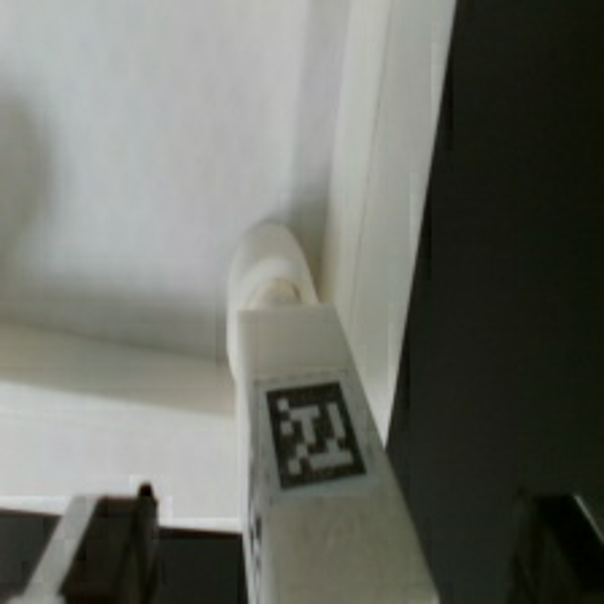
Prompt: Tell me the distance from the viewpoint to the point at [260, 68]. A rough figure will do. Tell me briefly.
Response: Around 15 centimetres.

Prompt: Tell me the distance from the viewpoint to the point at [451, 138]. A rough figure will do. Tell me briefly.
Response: Around 17 centimetres.

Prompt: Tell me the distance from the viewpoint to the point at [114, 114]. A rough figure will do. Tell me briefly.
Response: Around 15 centimetres.

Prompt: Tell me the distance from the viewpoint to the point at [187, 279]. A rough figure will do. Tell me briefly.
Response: Around 16 centimetres.

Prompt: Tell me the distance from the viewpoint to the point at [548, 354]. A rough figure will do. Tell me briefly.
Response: Around 20 centimetres.

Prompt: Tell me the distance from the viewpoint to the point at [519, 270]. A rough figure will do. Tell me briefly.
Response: Around 19 centimetres.

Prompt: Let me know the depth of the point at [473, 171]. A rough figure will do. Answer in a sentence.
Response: Its depth is about 17 centimetres.

